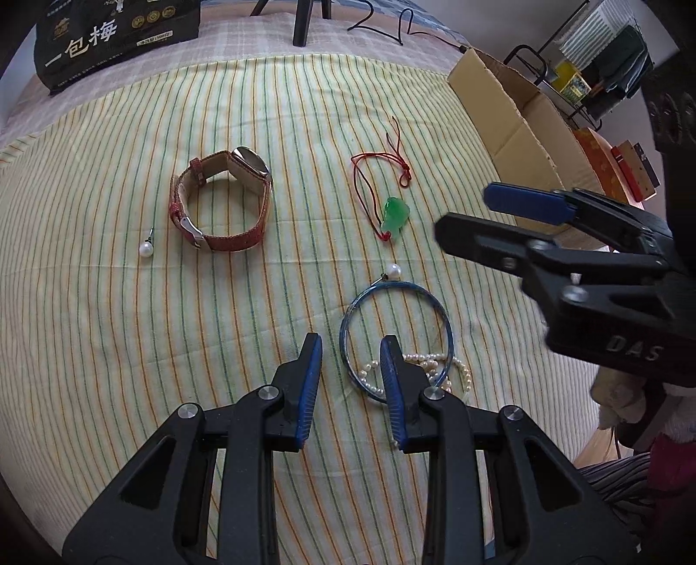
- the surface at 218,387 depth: 110 mm.
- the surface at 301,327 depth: 130 mm.
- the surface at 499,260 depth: 87 mm.
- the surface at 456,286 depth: 165 mm.
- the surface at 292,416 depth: 68 mm.
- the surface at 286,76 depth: 183 mm.
